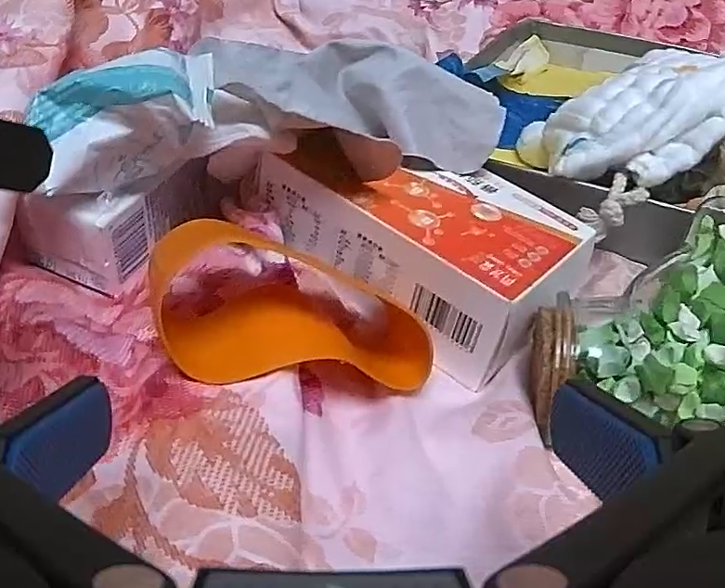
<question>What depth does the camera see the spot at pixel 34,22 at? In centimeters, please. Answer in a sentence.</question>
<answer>The spot at pixel 34,22 sits about 29.4 cm away.</answer>
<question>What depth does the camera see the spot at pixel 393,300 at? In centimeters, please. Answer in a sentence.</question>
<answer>The spot at pixel 393,300 sits about 24.0 cm away.</answer>
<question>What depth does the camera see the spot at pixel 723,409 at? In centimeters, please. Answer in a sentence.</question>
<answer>The spot at pixel 723,409 sits about 19.3 cm away.</answer>
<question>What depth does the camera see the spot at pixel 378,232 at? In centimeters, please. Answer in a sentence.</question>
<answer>The spot at pixel 378,232 sits about 25.1 cm away.</answer>
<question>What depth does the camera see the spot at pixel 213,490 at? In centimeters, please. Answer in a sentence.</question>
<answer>The spot at pixel 213,490 sits about 16.9 cm away.</answer>
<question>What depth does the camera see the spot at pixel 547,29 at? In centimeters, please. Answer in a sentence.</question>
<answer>The spot at pixel 547,29 sits about 48.4 cm away.</answer>
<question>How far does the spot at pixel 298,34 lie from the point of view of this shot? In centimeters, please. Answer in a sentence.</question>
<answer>The depth is 48.4 cm.</answer>
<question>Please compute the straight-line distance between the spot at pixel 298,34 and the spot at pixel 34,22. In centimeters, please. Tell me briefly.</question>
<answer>Somewhere around 23.0 cm.</answer>
